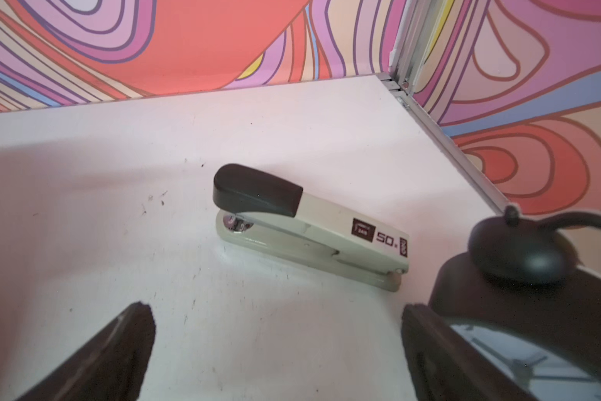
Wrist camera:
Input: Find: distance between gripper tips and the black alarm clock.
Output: 10.2 cm.
